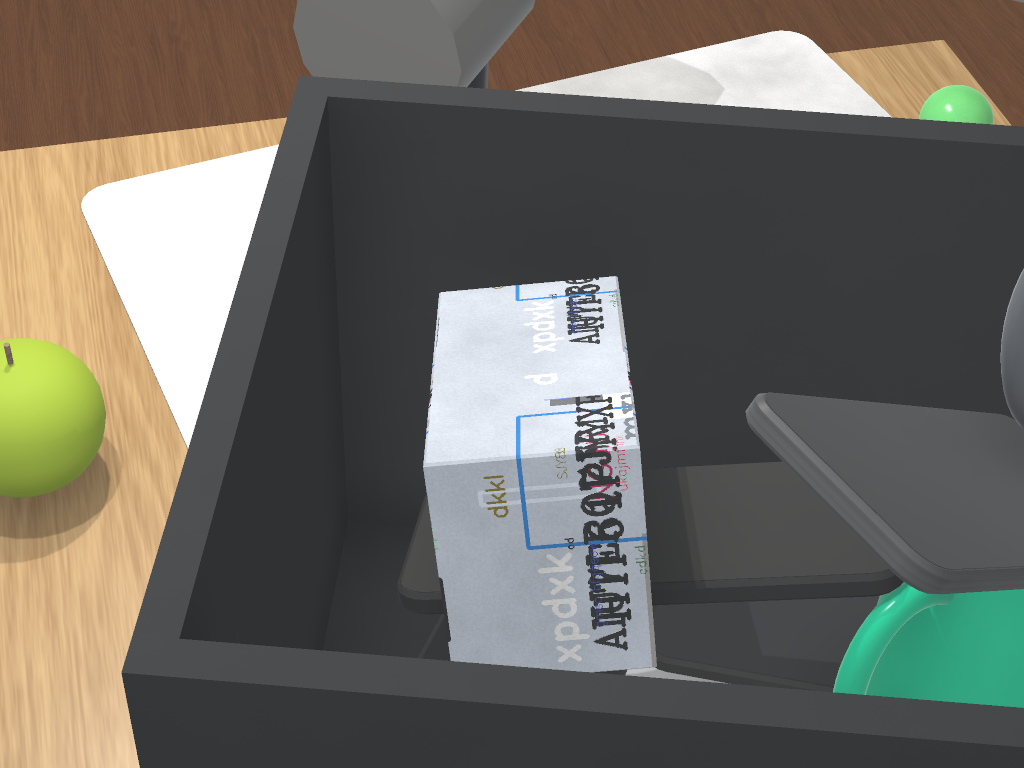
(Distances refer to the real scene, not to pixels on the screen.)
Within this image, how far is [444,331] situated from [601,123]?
0.301 ft

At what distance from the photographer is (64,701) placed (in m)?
0.685

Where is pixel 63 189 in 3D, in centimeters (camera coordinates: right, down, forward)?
(-23.6, -10.2, 92.3)

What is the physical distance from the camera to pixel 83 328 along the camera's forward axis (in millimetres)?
844

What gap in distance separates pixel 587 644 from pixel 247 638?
0.102 metres

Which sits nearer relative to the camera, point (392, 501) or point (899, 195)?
point (899, 195)

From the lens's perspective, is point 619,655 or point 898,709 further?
point 619,655

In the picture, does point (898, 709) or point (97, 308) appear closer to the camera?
point (898, 709)

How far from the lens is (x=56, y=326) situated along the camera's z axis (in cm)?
84.4

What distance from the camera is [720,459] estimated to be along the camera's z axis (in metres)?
0.709

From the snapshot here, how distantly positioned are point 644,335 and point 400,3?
0.655 feet

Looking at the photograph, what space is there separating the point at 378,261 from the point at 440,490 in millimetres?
166

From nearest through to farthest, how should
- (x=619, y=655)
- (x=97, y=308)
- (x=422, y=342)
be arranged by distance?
(x=619, y=655) < (x=422, y=342) < (x=97, y=308)

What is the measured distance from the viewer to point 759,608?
668 mm

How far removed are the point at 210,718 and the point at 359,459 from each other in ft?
0.973

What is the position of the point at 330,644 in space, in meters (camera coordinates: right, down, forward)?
(-0.073, 0.104, 0.704)

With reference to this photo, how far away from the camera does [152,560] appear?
2.425ft

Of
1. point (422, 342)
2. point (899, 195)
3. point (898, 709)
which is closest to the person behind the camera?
point (898, 709)

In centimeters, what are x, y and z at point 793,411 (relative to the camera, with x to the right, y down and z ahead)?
(7.6, 0.7, 47.6)

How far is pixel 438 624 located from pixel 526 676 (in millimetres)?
231

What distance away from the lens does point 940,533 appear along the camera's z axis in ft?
1.501

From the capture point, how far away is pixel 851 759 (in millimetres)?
424

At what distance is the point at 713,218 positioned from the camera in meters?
0.626
